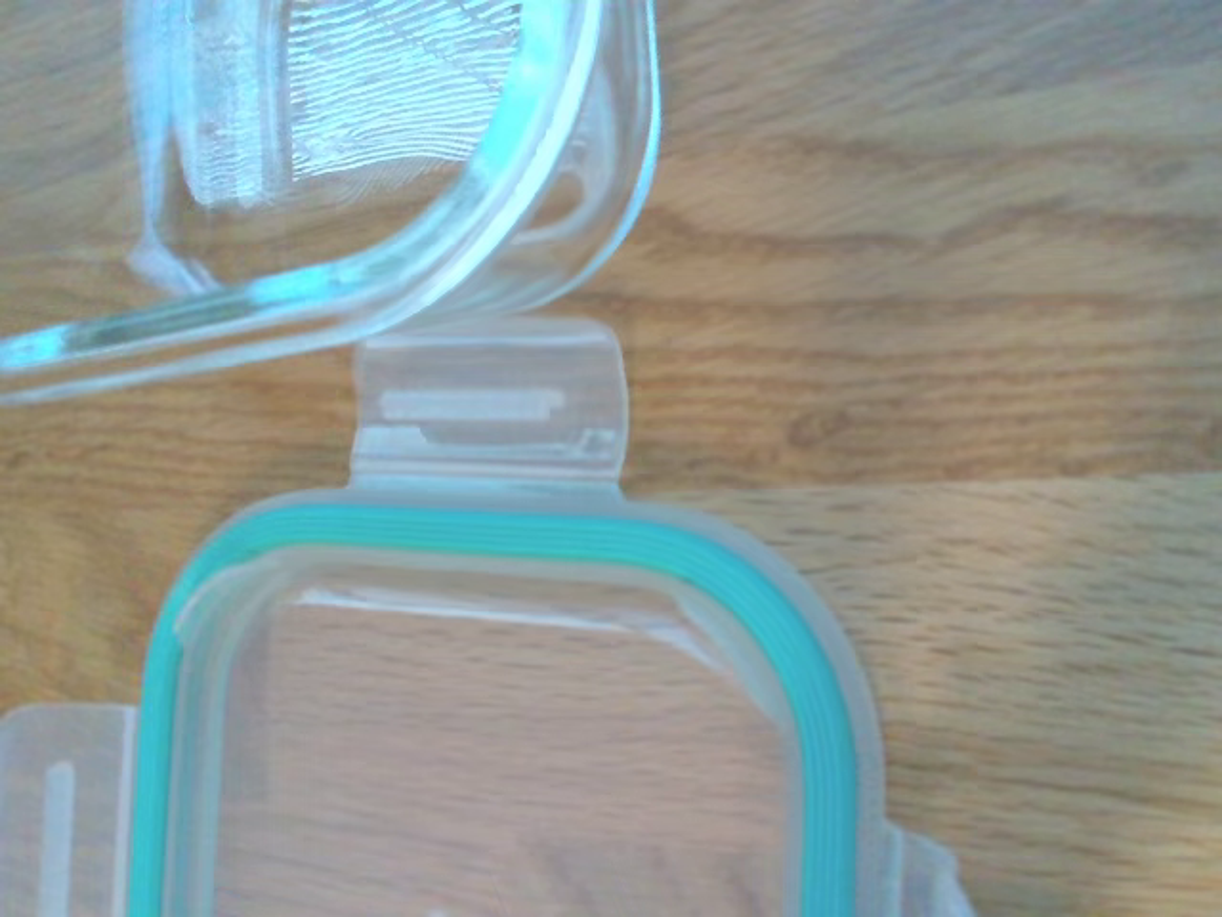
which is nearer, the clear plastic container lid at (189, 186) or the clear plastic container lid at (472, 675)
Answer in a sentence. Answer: The closer one is the clear plastic container lid at (472, 675).
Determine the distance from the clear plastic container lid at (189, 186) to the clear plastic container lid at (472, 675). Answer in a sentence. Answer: They're about 106 mm apart.
